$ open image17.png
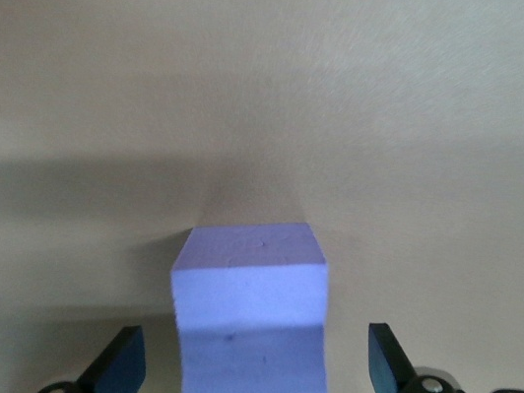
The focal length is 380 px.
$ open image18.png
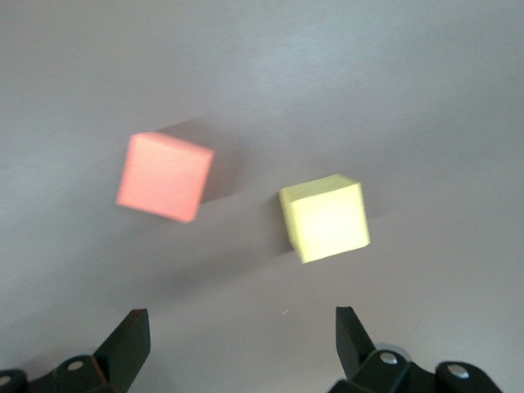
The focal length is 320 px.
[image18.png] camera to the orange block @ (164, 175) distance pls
That's 10.5 inches.
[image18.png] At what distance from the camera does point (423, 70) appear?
Roughly 12.7 inches from the viewpoint.
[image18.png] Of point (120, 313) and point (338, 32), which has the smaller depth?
Closer: point (338, 32)
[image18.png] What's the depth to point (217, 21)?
Depth: 11.6 inches.
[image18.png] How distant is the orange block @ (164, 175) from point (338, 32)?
I get 8.5 inches.
